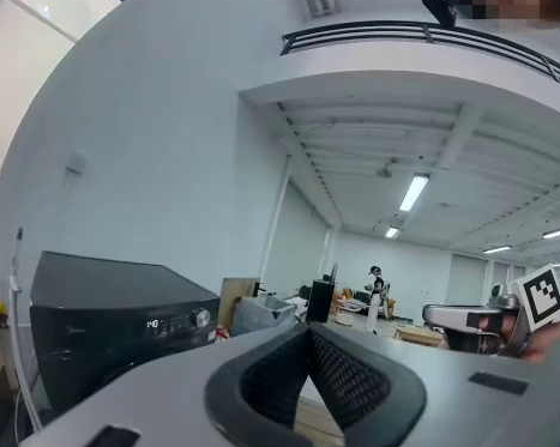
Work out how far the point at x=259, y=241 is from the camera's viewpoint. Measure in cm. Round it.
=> Around 231 cm.
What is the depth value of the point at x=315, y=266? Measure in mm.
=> Around 5369 mm.
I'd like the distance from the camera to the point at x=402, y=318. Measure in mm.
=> Around 4875 mm.
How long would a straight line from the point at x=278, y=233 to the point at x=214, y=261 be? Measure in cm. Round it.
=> Around 152 cm.
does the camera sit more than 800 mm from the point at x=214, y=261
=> Yes.
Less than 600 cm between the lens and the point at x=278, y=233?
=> Yes.
